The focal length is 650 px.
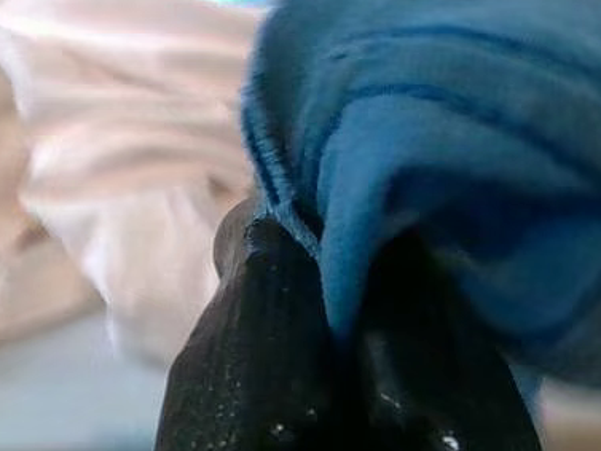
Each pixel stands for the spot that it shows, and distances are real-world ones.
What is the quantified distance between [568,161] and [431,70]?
0.017 metres

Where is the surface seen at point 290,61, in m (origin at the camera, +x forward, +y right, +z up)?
(0.076, -0.001, 0.019)

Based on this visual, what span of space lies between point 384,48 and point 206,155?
119 millimetres

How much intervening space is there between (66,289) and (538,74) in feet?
0.516

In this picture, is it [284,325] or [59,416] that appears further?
[59,416]

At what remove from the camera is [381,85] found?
6.9 cm

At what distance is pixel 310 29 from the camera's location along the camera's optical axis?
0.253ft

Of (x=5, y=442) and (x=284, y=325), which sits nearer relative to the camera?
(x=284, y=325)

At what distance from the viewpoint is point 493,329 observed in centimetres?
7.7

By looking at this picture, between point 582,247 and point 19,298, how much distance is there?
0.526 feet

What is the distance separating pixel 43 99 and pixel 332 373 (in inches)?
6.44

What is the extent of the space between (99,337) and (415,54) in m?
0.147

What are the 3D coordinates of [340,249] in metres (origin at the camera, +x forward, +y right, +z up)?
(0.065, 0.004, -0.002)

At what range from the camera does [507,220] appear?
0.234ft

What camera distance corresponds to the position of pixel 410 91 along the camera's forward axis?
6.8 centimetres

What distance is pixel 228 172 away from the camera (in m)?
0.181

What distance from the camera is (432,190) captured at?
2.62 inches

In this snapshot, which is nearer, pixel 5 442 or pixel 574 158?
pixel 574 158

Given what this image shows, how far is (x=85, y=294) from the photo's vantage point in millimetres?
189

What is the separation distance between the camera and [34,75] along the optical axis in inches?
7.79

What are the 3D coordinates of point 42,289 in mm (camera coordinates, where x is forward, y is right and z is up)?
(187, -75, -19)
